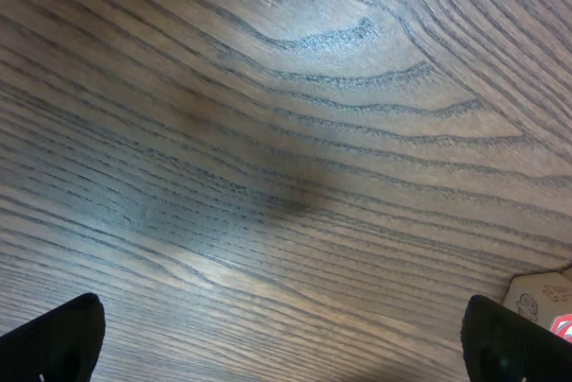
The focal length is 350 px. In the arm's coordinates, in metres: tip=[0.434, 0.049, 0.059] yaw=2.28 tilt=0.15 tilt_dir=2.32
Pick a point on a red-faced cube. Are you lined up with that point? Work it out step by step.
Red-faced cube: pixel (548, 300)
Going straight down, the gripper lands at: (254, 202)
Offset right in the picture ~ 0.156 m
Offset up in the picture ~ -0.058 m
Picture right, in the arm's axes = (cos(yaw), sin(yaw)) = (cos(2.28), sin(2.28)) = (-0.651, 0.759)
Picture up, in the arm's axes = (-sin(yaw), cos(yaw)) = (-0.759, -0.651)
Move = offset right * picture right + offset up * picture up = 0.156 * (-0.651, 0.759) + (-0.058) * (-0.759, -0.651) = (-0.058, 0.156) m
Goal = tip + move = (0.434, 0.049) + (-0.058, 0.156) = (0.376, 0.205) m
Distance to move = sqrt((-0.058)**2 + 0.156**2) = 0.166 m
Lined up (within 0.02 m)? 0.166 >= 0.02, so no
